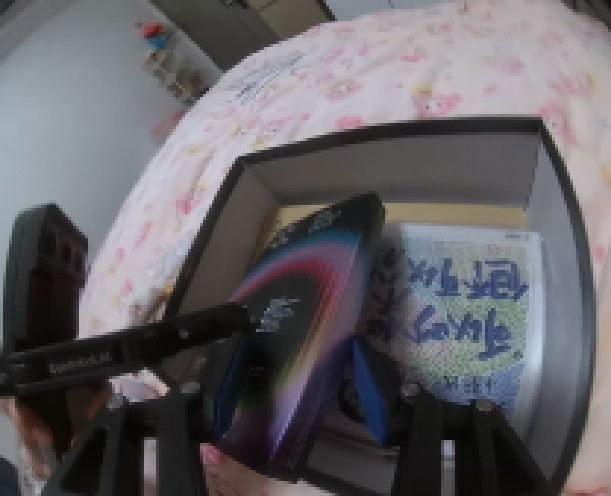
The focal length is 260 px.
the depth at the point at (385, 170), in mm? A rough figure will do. The range from the camera to the point at (385, 170) is 221 millimeters.
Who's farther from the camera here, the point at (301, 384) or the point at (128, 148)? Measured from the camera, the farther of the point at (301, 384) and the point at (128, 148) is the point at (128, 148).
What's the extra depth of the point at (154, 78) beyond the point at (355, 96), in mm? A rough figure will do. The extra depth of the point at (154, 78) over the point at (355, 96) is 1335 millimeters.
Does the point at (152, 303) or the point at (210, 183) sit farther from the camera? Comparing the point at (152, 303) with the point at (210, 183), the object at greater depth is the point at (210, 183).
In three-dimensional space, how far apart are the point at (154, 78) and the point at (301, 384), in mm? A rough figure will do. Measured point to point, the point at (154, 78) and the point at (301, 384) are 2703 millimeters apart.
